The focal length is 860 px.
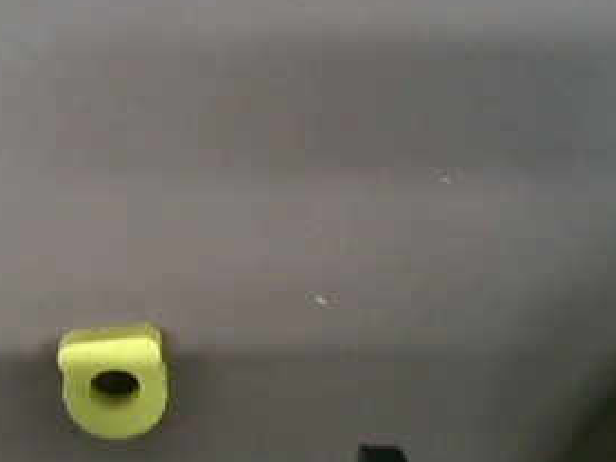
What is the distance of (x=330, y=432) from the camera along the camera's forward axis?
0.218 metres

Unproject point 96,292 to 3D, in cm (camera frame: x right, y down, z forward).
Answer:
(-5.0, 1.4, 20.0)

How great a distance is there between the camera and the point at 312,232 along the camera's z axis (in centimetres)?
20.3

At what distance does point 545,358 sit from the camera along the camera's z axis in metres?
0.219

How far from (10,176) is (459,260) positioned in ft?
0.348

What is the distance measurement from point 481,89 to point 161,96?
7.2 cm

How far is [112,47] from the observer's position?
18.5 cm

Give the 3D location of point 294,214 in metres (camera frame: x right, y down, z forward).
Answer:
(-0.004, -0.004, 0.201)

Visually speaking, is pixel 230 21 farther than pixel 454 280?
No

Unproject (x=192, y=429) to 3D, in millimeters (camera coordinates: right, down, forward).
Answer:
(-29, 48, 213)

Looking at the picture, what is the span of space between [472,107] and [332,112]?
31 millimetres

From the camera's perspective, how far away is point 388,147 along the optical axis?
0.200 metres

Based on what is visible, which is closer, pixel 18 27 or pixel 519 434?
pixel 18 27

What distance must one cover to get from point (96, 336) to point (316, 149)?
67 mm

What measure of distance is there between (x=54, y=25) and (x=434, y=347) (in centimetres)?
11.7

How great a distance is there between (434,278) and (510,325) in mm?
22

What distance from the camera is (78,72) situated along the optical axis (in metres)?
0.185

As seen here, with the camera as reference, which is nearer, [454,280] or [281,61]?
[281,61]

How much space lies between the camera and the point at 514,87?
7.86 inches

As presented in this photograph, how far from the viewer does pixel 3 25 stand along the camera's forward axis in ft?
0.591

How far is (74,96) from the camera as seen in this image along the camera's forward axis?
187 mm
